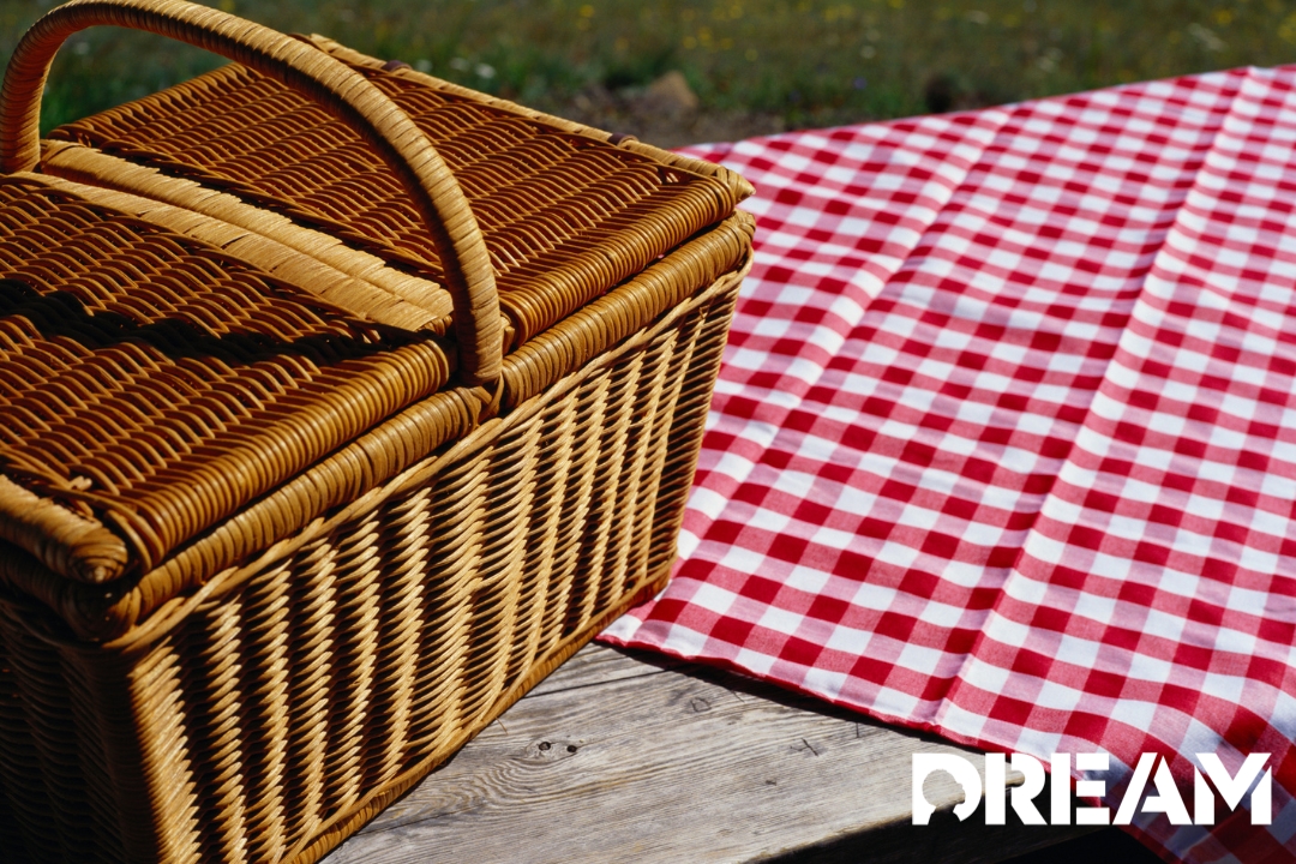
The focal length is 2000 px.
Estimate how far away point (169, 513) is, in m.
0.657
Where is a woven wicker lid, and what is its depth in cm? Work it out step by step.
Location: (490, 151)
Edges: (54, 131), (729, 214)
Apparent size = sqrt((729 - 54)**2 + (214 - 131)**2) = 680 px
Physical size ~ 29.0 cm
Distance = focal length * physical size / apparent size = 2000 * 29.0 / 680 = 85.3 cm
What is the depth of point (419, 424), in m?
0.730
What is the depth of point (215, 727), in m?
0.722
